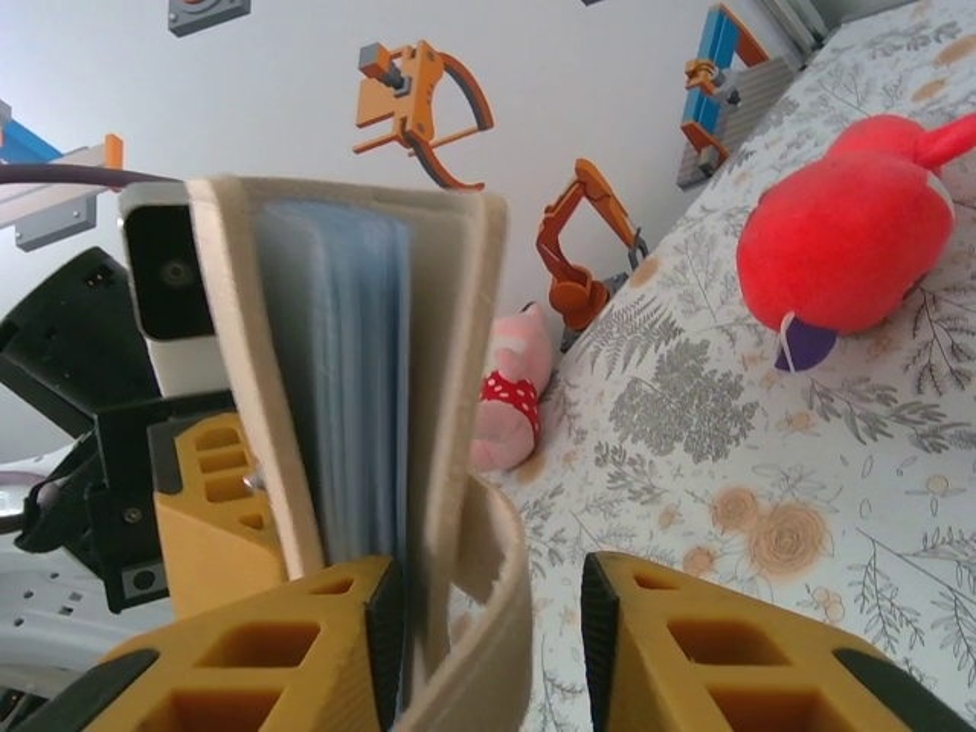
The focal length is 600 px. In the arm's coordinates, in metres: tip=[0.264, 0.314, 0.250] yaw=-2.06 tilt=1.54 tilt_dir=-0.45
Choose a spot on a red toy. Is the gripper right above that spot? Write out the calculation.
Red toy: at (848, 232)
Where the gripper would land: (493, 583)
Gap right in the picture ≈ 0.114 m
Gap up in the picture ≈ 0.235 m
Picture right, in the arm's axes = (cos(yaw), sin(yaw)) = (cos(-2.06), sin(-2.06)) = (-0.470, -0.883)
Picture up, in the arm's axes = (-sin(yaw), cos(yaw)) = (0.883, -0.470)
Move = gap right × picture right + gap up × picture up = 0.114 × (-0.470, -0.883) + 0.235 × (0.883, -0.470) = (0.154, -0.211) m
Target = tip + move = (0.264, 0.314) + (0.154, -0.211) = (0.418, 0.103) m
Distance to move = √(0.154² + (-0.211)²) = 0.261 m
Lined up (within 0.02 m)? 0.261 ≥ 0.02, so no
